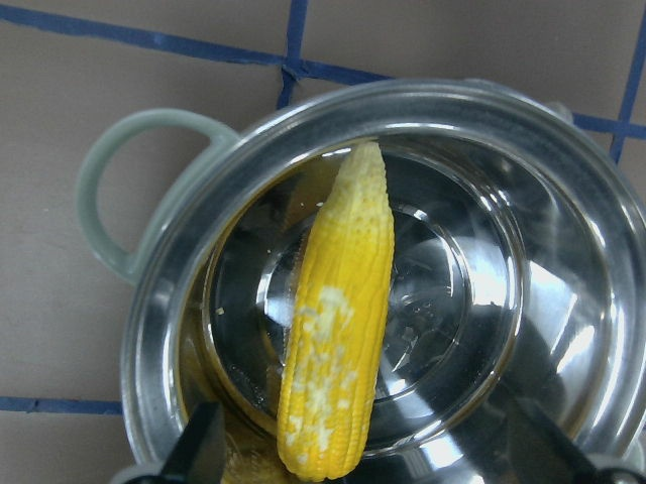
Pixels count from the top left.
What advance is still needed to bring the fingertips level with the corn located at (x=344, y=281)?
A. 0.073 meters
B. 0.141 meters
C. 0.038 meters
A
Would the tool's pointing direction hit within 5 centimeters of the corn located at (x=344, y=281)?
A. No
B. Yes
B
